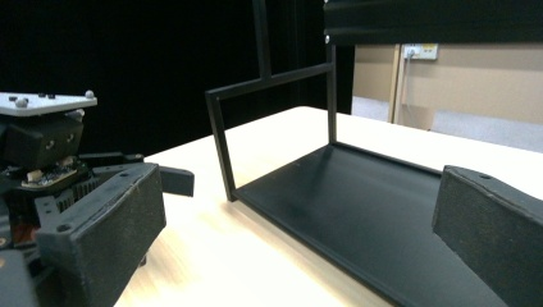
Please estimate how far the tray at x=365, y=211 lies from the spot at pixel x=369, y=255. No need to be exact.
6 centimeters
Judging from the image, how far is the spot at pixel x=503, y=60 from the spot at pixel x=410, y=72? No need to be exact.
36 centimeters
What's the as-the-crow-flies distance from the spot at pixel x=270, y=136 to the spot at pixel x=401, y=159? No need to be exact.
23 centimeters
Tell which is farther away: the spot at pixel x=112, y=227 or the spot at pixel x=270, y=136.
the spot at pixel x=270, y=136
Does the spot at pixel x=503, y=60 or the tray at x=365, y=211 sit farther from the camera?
the spot at pixel x=503, y=60
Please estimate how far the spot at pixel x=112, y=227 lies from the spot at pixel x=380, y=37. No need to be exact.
31 centimeters
